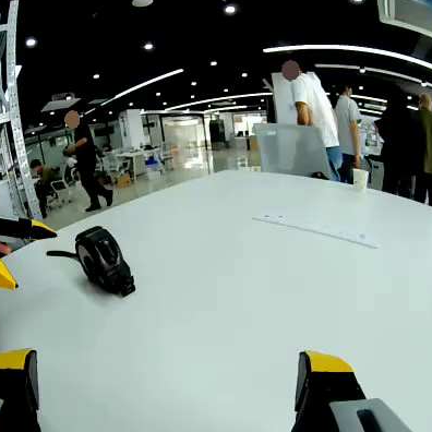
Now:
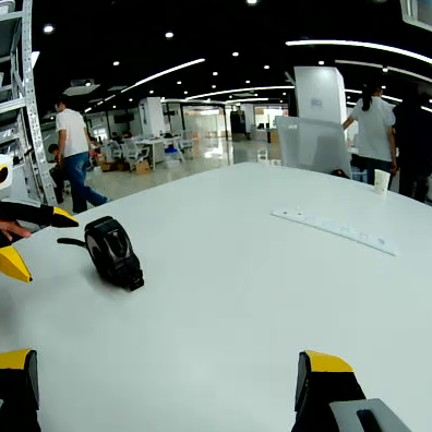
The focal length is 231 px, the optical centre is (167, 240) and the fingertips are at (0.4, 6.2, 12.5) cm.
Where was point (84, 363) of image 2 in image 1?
[82, 368]
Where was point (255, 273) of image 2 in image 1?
[243, 273]
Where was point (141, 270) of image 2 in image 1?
[132, 276]
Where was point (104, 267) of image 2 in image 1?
[95, 275]
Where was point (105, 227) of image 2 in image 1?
[95, 236]
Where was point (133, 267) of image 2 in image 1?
[124, 274]
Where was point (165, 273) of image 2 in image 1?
[155, 279]
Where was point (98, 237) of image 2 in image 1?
[90, 246]
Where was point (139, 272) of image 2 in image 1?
[130, 278]
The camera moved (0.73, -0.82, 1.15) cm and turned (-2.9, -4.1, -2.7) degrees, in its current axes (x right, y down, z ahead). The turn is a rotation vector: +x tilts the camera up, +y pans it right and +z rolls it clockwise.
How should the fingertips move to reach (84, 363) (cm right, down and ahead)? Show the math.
Match in image 1: (82, 368)
Lens distortion: noticeable, but triangulation still works here
Without the rotation = (82, 368) rotated by (2.9, 4.1, 2.7) degrees = (97, 347)
Shift in y = 347 - 363 = -16 px
Pixels from centre = 347 - 240 = 107 px
Depth = (focal length * move down - pixels from centre * move ahead) / shift = (231 * (-0.82) - 107 * 1.15) / (-16) = (-189.42 - 123.05) / (-16) = -312.47 / (-16) = 19.5 cm
Right of the camera: about -8.2 cm
Down from the camera: about 12.2 cm
From the fingertips = (right, down, depth) - fingertips = (-8.2, 12.2, 19.5) - (0.4, 6.2, 12.5) = (-8.6, 6.0, 7.0) cm
Between the fingers? no
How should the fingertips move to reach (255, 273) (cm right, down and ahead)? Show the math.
Match in image 1: (243, 273)
Lens distortion: small
Without the rotation = (243, 273) rotated by (2.9, 4.1, 2.7) degrees = (260, 266)
Shift in y = 266 - 273 = -7 px, too small to triangulate
Depth: about 29.5 cm
Right of the camera: about 11.9 cm
Down from the camera: about 4.4 cm
From the fingertips = (right, down, depth) - fingertips = (11.9, 4.4, 29.5) - (0.4, 6.2, 12.5) = (11.5, -1.8, 17.0) cm
Between the fingers? no
